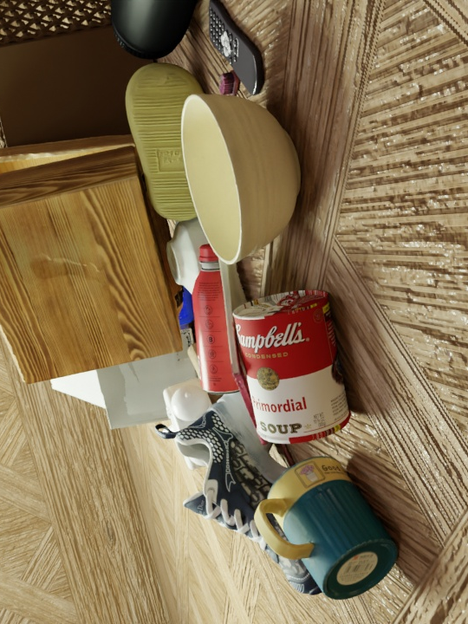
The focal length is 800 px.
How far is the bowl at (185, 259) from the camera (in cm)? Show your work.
Edges: (196, 218), (176, 283)
True size parallel to the image plane ≈ 8.7 cm
Size in pixels = √((196 − 176)² + (283 − 218)²) = 68 px
Depth = focal length × true size / size in pixels = 800 × 8.7 / 68 = 102.4 cm
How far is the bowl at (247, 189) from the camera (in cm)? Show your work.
Edges: (200, 94), (234, 264)
True size parallel to the image plane ≈ 15.4 cm
Size in pixels = √((234 − 200)² + (264 − 94)²) = 173 px
Depth = focal length × true size / size in pixels = 800 × 15.4 / 173 = 71.2 cm
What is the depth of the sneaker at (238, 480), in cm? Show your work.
Edges: (230, 392), (304, 594)
True size parallel to the image plane ≈ 25.2 cm
Size in pixels = √((304 − 230)² + (594 − 392)²) = 215 px
Depth = focal length × true size / size in pixels = 800 × 25.2 / 215 = 93.8 cm
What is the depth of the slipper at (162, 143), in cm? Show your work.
Edges: (167, 63), (160, 215)
True size parallel to the image plane ≈ 18.0 cm
Size in pixels = √((167 − 160)² + (215 − 63)²) = 152 px
Depth = focal length × true size / size in pixels = 800 × 18.0 / 152 = 94.7 cm
